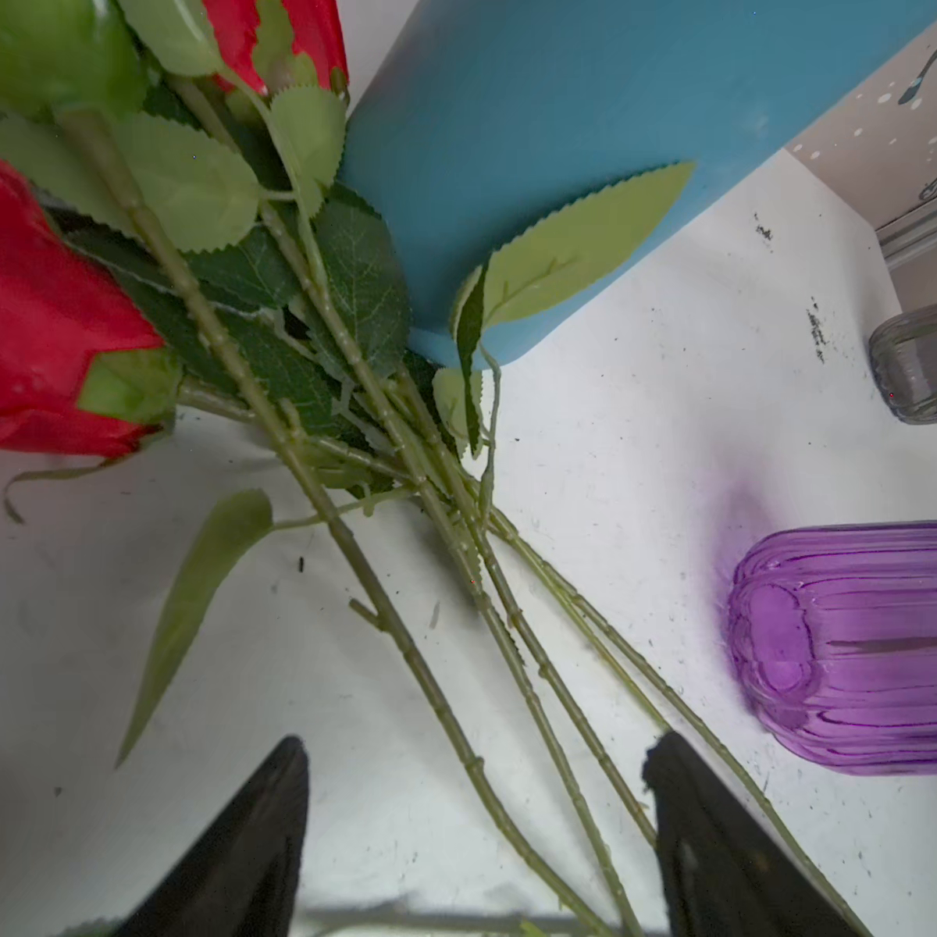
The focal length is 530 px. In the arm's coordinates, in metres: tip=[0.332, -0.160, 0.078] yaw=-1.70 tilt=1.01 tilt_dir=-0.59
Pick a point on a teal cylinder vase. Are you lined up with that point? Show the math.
Teal cylinder vase: at (525, 102)
Going straight down, the gripper lands at: (334, 740)
Gap right in the picture: about -0.005 m, after correcting for the viewing angle (in raw pixels, the point is right of the landing spot)
Gap up in the picture: about 0.123 m
Picture right, in the arm's axes = (cos(yaw), sin(yaw)) = (cos(-1.70), sin(-1.70)) = (-0.129, -0.992)
Picture up, in the arm's axes = (-sin(yaw), cos(yaw)) = (0.992, -0.129)
Move = gap right * picture right + gap up * picture up = -0.005 * (-0.129, -0.992) + 0.123 * (0.992, -0.129) = (0.123, -0.011) m
Goal = tip + move = (0.332, -0.160) + (0.123, -0.011) = (0.455, -0.171) m
Length of the move = sqrt(0.123^2 + (-0.011)^2) = 0.123 m
Lined up (within 0.02 m)? 0.123 >= 0.02, so no
